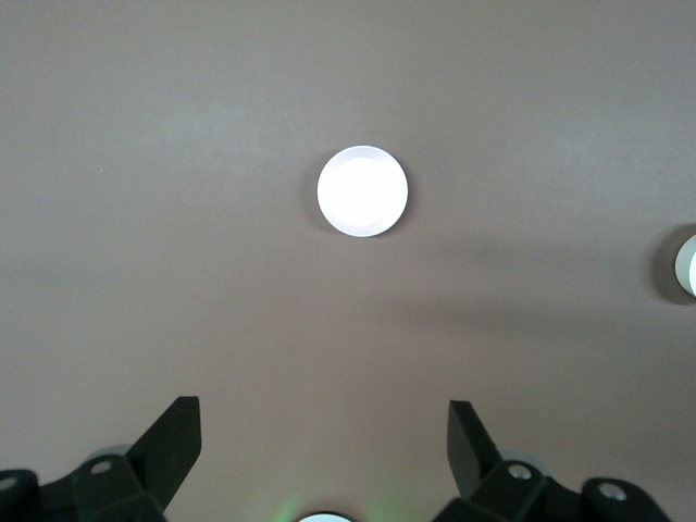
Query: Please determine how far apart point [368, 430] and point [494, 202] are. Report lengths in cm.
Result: 39.7
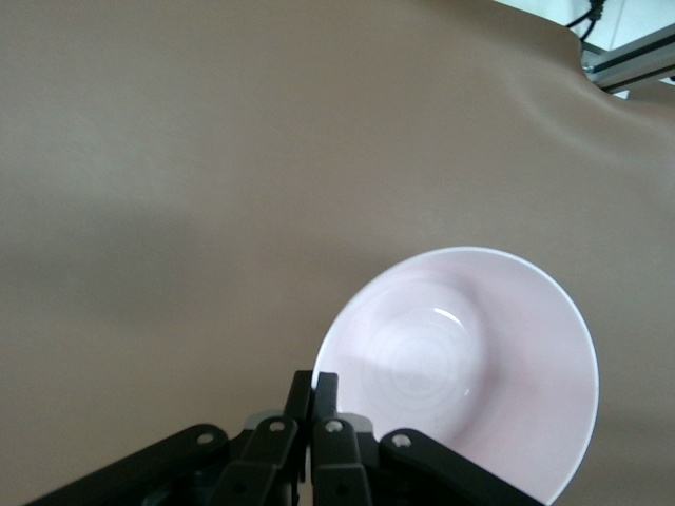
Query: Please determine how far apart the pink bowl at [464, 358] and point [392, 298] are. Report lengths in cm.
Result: 4.5
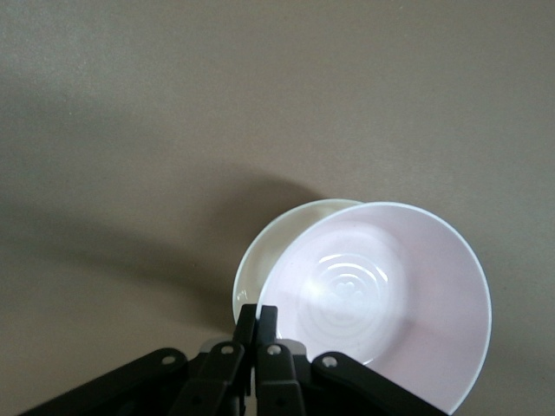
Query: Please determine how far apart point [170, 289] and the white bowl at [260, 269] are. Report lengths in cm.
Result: 6.3
